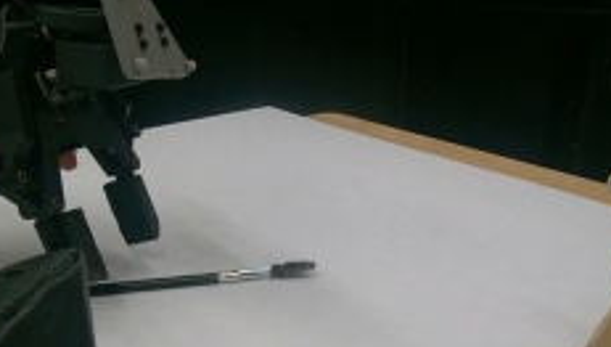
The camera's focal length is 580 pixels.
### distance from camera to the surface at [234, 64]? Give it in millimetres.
Around 1468 mm.

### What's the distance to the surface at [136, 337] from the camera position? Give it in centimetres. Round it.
I'd estimate 28 cm.

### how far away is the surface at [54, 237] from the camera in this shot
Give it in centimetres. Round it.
Its depth is about 29 cm.

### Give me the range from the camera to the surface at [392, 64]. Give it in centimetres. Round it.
Its depth is about 160 cm.

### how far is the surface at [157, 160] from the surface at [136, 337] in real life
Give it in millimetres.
I'd say 298 mm.

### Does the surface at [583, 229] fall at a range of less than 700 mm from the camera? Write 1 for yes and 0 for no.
1

